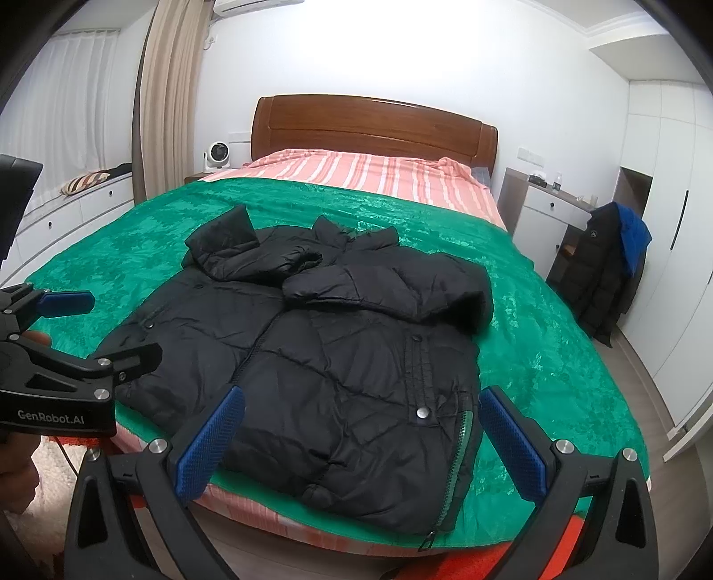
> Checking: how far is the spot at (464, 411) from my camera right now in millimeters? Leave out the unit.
245
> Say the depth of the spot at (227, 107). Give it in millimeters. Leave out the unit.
1563
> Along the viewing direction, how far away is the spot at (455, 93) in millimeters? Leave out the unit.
1380
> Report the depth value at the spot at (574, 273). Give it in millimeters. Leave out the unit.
1234
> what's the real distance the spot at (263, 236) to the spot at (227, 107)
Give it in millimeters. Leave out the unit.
1934
